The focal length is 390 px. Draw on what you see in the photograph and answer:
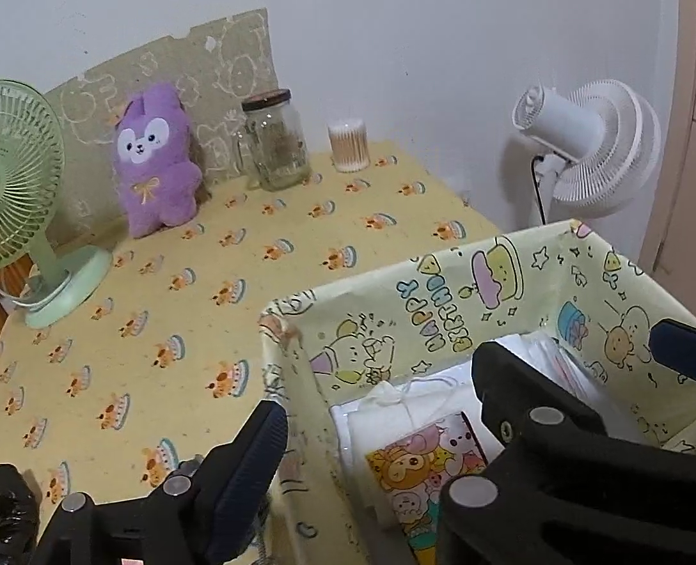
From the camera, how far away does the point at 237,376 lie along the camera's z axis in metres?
0.301

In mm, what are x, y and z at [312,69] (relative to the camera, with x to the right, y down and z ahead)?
(-71, -360, 599)

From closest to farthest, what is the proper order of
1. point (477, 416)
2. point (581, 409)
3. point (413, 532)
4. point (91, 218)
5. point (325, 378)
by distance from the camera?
1. point (581, 409)
2. point (413, 532)
3. point (477, 416)
4. point (325, 378)
5. point (91, 218)

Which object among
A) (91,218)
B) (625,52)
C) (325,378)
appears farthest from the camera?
(625,52)

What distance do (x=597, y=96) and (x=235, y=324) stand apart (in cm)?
74.3

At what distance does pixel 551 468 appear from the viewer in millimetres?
59

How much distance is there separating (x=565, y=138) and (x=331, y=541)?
2.303ft

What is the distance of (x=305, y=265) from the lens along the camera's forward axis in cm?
40.3

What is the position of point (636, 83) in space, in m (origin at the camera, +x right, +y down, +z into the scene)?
(0.748, -0.563, 0.751)

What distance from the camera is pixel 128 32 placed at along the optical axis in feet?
1.527

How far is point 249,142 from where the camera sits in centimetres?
54.2

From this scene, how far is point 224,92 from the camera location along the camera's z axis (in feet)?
1.901

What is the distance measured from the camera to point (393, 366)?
0.763 ft

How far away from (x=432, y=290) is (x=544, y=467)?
0.508ft

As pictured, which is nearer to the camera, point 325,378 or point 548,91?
point 325,378

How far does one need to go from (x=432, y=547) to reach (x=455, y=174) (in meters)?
0.759

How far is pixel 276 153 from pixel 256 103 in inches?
3.13

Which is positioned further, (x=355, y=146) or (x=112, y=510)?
(x=355, y=146)

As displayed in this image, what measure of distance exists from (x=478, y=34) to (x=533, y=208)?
372 mm

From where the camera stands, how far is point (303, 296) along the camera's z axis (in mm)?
197

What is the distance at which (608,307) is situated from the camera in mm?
192

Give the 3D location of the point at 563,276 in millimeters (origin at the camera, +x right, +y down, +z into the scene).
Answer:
(139, -5, 228)

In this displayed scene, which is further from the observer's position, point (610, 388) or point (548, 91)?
point (548, 91)
